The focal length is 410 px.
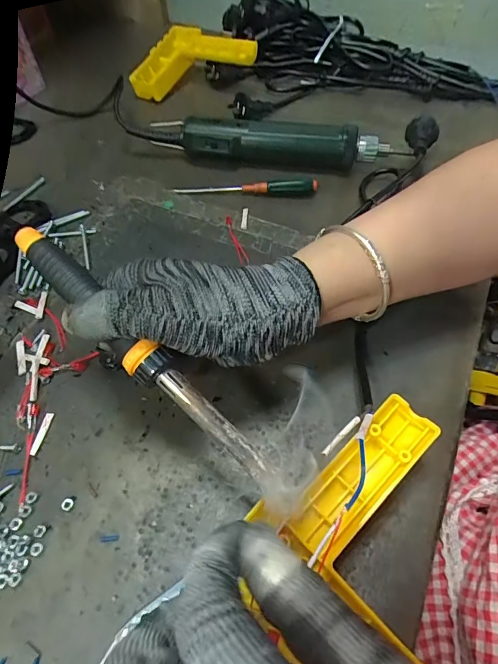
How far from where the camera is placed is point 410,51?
0.562 meters

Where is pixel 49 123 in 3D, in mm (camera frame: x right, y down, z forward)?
(-244, -255, 502)

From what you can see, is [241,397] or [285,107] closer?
[241,397]

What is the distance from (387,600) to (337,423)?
0.341 feet

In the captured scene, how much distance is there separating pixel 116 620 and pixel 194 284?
7.24 inches

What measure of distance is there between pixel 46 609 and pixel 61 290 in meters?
0.175

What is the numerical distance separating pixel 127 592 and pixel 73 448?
3.79 inches

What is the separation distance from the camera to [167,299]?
20.5 centimetres

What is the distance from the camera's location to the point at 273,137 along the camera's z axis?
0.434m

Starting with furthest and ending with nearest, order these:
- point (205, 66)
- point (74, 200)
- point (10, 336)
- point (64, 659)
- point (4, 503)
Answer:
point (205, 66) → point (74, 200) → point (10, 336) → point (4, 503) → point (64, 659)

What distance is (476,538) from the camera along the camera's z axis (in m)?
0.277

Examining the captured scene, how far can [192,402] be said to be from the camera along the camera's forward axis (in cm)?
21.5

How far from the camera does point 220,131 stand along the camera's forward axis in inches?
17.50

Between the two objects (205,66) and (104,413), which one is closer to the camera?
(104,413)

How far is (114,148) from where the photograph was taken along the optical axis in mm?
487

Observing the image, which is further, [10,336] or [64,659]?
[10,336]

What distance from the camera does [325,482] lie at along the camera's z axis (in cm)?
23.4

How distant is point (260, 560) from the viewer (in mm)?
144

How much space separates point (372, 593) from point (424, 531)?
0.156 feet

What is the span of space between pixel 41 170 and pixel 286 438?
1.304 ft

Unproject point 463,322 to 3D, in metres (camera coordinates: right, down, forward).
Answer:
(0.174, -0.008, 0.331)

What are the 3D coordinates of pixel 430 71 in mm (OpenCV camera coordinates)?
(245, -351, 552)

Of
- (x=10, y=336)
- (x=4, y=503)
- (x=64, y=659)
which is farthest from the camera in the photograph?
(x=10, y=336)
